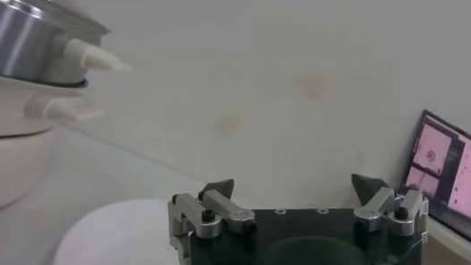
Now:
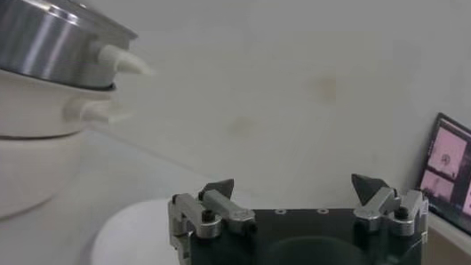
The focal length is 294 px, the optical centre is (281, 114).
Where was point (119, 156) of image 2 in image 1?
[99, 155]
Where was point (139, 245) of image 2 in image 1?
[113, 245]
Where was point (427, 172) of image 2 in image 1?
[412, 168]
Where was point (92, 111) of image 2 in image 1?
[59, 109]
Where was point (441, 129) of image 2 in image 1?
[426, 126]
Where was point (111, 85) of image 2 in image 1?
[82, 82]
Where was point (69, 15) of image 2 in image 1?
[32, 8]
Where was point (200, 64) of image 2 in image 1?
[183, 62]
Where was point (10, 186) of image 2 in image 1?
out of view
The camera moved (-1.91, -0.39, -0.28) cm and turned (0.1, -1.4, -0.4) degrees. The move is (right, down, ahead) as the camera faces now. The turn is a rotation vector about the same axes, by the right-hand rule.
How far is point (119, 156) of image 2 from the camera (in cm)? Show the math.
In image 1: (99, 155)
Lens distortion: small
Corrected for the turn = (99, 155) rotated by (-0.1, 1.4, 0.4) degrees = (108, 154)
Disparity in x = 108 − 119 = -11 px
Pixels from centre = 108 − 281 = -173 px
Depth = (focal length × move right − pixels from centre × move ahead) ÷ disparity = (294 × (-1.91) − (-173) × (-0.28)) ÷ (-11) = (-561.54 − 48.44) ÷ (-11) = -609.98 ÷ (-11) = 55.5 cm
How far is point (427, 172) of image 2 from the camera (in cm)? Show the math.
In image 1: (412, 168)
Lens distortion: small
Corrected for the turn = (412, 168) rotated by (-0.1, 1.4, 0.4) degrees = (420, 170)
Disparity in x = 420 − 427 = -7 px, too small to triangulate
Depth ≈ 79.0 cm
